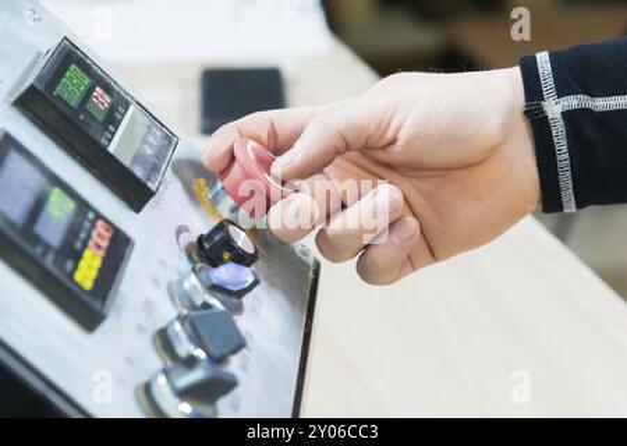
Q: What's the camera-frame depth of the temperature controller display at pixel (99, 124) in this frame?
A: 55.4 centimeters
